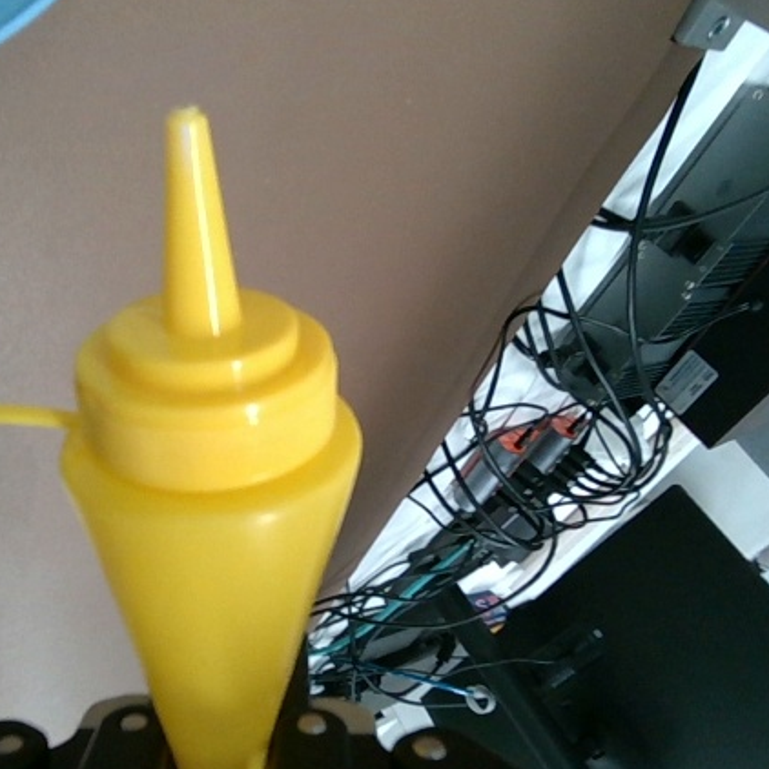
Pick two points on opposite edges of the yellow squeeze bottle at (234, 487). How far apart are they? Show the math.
Physical size ≈ 3.8 cm
Edges: (66, 444), (342, 515)
Size in the image = sqrt((342 - 66)^2 + (515 - 444)^2) = 285 px
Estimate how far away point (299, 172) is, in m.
0.306
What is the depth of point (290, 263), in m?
0.347
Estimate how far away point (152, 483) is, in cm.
8.6
